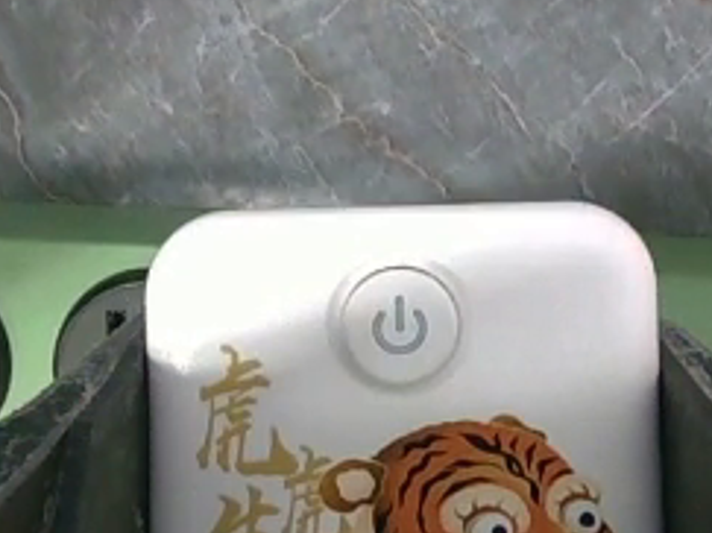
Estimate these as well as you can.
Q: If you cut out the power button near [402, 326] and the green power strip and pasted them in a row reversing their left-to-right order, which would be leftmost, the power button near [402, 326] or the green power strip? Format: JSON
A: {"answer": "the power button"}
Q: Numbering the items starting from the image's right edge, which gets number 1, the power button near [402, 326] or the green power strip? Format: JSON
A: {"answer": "the power button"}
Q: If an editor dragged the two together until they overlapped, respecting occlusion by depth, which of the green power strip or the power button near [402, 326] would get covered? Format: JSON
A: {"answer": "the green power strip"}
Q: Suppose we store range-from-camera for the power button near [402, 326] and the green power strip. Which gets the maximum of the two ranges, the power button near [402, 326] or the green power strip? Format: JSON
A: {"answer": "the green power strip"}
